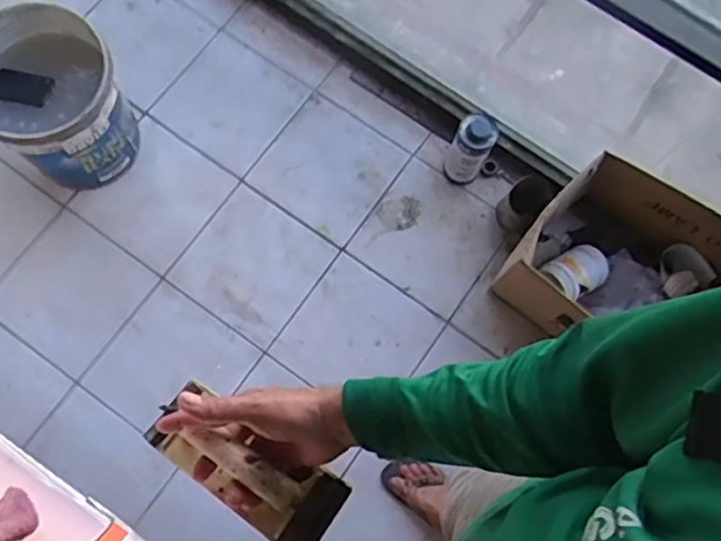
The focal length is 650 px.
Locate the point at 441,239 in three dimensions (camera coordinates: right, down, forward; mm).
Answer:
(194, -74, 1575)

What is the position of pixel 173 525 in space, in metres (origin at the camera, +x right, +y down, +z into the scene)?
(-0.419, 0.571, 1.431)

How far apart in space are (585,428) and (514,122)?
1273mm

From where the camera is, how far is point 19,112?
1349 mm

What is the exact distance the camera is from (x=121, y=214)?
1587mm

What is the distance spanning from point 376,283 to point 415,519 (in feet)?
1.743

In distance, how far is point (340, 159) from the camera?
1.643 m

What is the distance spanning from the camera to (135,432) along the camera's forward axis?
1.455 meters

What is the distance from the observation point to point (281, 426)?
0.528 m

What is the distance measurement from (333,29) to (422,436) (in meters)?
1.404

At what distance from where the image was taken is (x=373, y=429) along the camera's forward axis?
1.751 ft

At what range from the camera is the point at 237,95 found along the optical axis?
1.690 metres

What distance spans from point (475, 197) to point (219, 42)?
0.792 metres

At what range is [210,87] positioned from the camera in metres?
1.697

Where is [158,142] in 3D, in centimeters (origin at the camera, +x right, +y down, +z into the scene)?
(-51.3, -32.4, 165.0)

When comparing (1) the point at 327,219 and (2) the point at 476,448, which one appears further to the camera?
(1) the point at 327,219

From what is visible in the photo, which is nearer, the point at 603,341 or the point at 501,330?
the point at 603,341

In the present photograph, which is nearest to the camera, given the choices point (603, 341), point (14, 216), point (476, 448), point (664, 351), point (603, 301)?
point (664, 351)

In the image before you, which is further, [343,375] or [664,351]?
[343,375]

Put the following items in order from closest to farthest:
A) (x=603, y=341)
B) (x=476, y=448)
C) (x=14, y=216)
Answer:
(x=603, y=341) → (x=476, y=448) → (x=14, y=216)

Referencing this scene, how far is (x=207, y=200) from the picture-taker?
161.0 cm

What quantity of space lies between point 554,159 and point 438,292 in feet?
1.364

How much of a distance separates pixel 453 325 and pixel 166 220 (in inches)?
29.28
